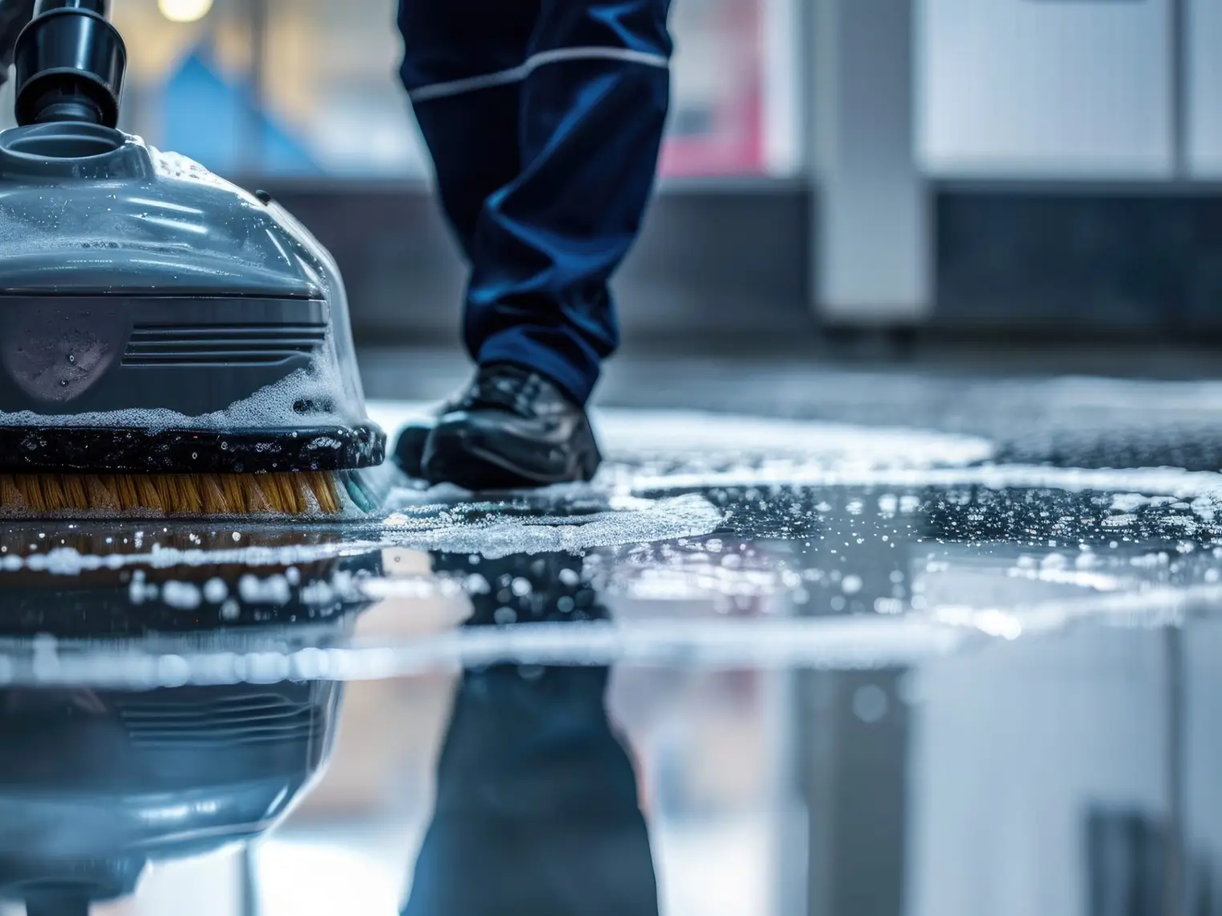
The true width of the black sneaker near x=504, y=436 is 0.10 m.
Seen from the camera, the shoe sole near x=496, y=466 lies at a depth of 1.88 m.
